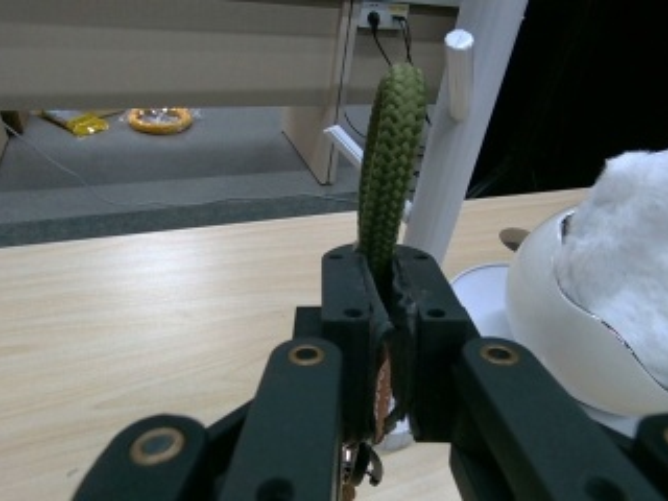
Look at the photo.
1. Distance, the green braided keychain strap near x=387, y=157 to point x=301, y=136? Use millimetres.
roughly 1887 millimetres
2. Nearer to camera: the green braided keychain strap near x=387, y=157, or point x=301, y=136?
Should be the green braided keychain strap near x=387, y=157.
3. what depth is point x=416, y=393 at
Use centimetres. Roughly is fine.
Roughly 8 centimetres from the viewpoint.
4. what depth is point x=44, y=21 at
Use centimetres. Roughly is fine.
Around 117 centimetres.
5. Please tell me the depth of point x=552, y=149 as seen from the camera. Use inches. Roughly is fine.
Approximately 54 inches.
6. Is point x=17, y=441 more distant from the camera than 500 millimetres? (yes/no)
no
